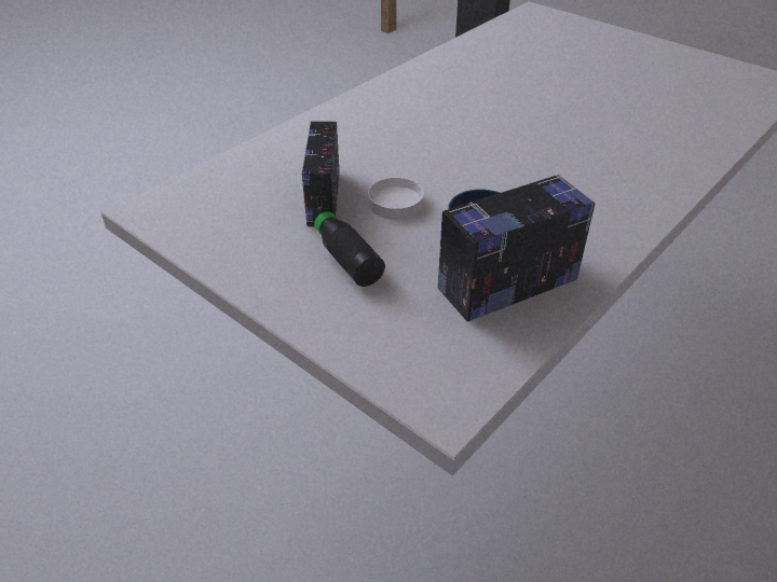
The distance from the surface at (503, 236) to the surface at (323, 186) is 272 millimetres.
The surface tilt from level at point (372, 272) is 90 deg.
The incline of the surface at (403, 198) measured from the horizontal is 0 deg.
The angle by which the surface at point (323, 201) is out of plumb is 0 deg.
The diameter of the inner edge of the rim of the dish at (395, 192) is 76 millimetres.
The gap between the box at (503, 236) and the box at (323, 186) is 183 millimetres.
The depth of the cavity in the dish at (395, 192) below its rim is 14 millimetres.
